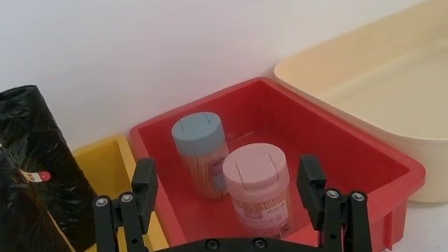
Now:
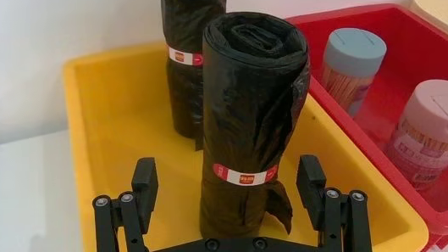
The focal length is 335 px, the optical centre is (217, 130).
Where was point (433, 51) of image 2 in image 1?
[291, 111]
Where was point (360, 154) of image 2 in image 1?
[160, 232]
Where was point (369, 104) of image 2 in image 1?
hidden
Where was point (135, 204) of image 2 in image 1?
on the gripper
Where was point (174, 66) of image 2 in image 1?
[30, 185]
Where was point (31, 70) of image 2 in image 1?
out of view
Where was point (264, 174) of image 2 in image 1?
out of view
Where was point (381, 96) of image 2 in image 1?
hidden
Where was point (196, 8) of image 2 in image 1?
[17, 139]
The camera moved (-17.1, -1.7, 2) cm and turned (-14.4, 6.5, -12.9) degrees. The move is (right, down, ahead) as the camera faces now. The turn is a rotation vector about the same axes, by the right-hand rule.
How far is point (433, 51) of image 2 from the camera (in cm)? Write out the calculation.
Match in image 1: (291, 111)
Lens distortion: small
With the camera's turn undone = (291, 111) rotated by (14.4, -6.5, 12.9) degrees = (266, 39)
Disparity in x = 266 − 433 = -167 px
Pixels from centre = 266 − 217 = 49 px
Depth = (focal length × move right − pixels from centre × move ahead) / disparity = (335 × (-17.1) − 49 × 2) / (-167) = (-5728.5 − 98) / (-167) = -5826.5 / (-167) = 34.9 cm
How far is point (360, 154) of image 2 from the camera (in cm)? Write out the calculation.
Match in image 1: (160, 232)
Lens distortion: small
With the camera's turn undone = (160, 232) rotated by (14.4, -6.5, 12.9) degrees = (111, 128)
Disparity in x = 111 − 360 = -249 px
Pixels from centre = 111 − 217 = -106 px
Depth = (focal length × move right − pixels from centre × move ahead) / disparity = (335 × (-17.1) − (-106) × 2) / (-249) = (-5728.5 − (-212)) / (-249) = -5516.5 / (-249) = 22.2 cm
